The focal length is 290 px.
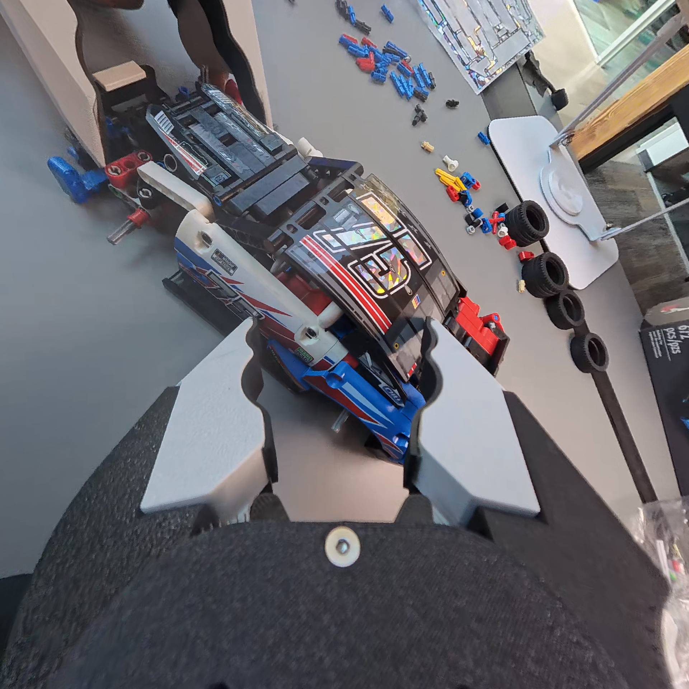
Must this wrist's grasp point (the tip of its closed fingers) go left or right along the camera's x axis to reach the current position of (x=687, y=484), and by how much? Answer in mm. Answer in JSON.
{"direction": "right", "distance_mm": 395}

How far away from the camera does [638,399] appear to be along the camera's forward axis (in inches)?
13.63

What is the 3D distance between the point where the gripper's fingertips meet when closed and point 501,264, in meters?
0.224

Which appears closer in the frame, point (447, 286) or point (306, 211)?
point (306, 211)

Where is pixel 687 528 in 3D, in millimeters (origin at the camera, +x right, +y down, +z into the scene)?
(348, 186, 293)

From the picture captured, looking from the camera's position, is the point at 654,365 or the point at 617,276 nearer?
the point at 654,365

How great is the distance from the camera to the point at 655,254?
2.323 metres

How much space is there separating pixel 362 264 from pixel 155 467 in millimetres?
107

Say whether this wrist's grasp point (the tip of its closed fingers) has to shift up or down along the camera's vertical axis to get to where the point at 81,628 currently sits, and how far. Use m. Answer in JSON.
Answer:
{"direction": "down", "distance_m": 0.057}

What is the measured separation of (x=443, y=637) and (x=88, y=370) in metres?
0.172

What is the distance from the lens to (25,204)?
0.471 ft

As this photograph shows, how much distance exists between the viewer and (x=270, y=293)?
13.5cm

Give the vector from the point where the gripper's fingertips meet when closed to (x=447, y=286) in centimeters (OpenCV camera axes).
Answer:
(5.9, -1.8, 1.2)

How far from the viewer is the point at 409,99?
0.288m

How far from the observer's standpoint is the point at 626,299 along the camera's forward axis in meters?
0.392

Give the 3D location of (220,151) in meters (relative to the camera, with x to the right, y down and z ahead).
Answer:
(-0.060, -0.094, 0.141)

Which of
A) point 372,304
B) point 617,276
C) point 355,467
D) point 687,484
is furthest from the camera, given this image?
point 617,276

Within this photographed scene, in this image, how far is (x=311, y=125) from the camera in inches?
9.11

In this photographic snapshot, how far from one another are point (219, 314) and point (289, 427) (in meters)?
0.077

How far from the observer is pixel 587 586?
0.159 ft

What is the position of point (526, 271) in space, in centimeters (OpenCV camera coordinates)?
(18.8, -7.5, 29.8)

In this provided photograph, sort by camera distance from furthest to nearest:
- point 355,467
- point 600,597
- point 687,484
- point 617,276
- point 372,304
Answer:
point 617,276, point 687,484, point 355,467, point 372,304, point 600,597

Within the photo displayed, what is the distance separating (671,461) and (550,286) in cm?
27.7

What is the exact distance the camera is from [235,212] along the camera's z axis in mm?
135

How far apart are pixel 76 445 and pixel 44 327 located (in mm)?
58

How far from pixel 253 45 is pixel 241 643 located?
0.240 metres
